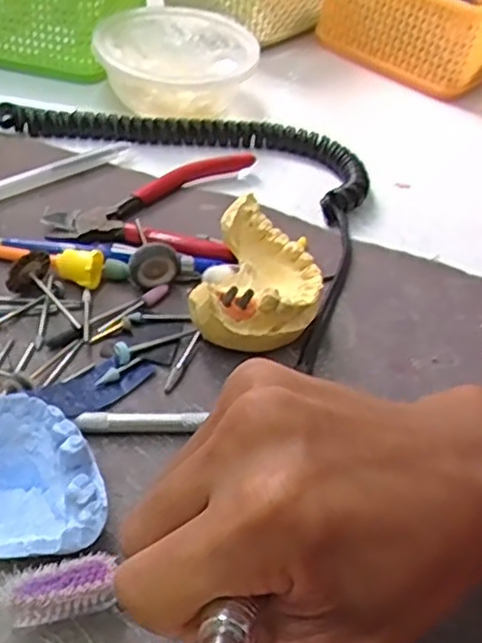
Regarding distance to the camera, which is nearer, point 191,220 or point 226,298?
point 226,298

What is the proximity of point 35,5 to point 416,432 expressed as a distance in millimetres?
394

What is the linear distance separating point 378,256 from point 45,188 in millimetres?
189

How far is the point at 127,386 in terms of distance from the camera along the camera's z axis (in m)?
0.298

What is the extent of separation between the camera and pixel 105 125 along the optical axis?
0.436 metres

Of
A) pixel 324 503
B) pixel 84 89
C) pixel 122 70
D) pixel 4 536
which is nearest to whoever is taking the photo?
pixel 324 503

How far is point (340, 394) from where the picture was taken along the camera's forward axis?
0.203 m

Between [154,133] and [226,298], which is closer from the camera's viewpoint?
[226,298]

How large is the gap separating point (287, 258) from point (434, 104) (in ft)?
0.866

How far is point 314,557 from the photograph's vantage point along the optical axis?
0.161 m

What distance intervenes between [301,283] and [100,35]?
8.90 inches

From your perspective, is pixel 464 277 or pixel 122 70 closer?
pixel 464 277

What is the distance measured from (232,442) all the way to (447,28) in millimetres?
429

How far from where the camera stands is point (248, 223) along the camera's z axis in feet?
1.116

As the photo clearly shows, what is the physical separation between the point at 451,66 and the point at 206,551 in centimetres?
45.6

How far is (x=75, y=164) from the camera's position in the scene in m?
0.404

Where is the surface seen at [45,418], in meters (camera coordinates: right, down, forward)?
(-0.071, 0.036, 0.251)

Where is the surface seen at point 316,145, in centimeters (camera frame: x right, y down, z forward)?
(4.6, -10.8, 45.1)

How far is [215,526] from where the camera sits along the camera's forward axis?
162 millimetres

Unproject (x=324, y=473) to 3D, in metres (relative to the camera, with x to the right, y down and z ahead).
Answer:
(0.020, 0.036, 0.169)

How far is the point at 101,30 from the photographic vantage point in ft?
1.471

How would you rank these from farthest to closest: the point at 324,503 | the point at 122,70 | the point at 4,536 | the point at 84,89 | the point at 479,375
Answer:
1. the point at 84,89
2. the point at 122,70
3. the point at 479,375
4. the point at 4,536
5. the point at 324,503

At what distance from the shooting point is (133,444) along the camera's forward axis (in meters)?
0.279
